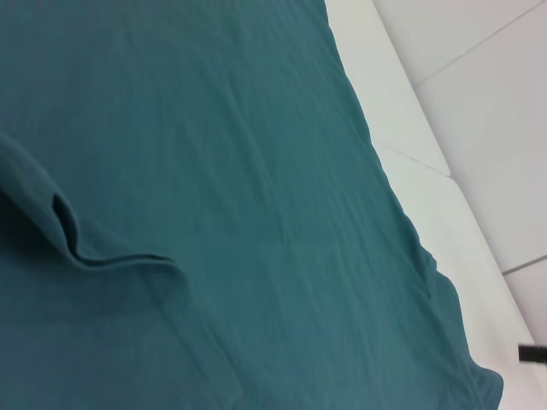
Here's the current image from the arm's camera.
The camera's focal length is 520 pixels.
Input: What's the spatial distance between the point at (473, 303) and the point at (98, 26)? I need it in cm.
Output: 54.2 cm
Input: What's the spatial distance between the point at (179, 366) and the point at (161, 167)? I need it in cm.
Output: 12.7 cm
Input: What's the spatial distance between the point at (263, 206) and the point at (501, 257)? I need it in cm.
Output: 58.3 cm
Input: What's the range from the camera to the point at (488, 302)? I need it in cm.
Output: 70.9 cm
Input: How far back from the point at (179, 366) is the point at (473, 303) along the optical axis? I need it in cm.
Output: 39.2 cm
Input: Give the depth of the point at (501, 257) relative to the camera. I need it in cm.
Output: 83.9 cm
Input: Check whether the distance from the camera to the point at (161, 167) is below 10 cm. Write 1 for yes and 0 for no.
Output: 0
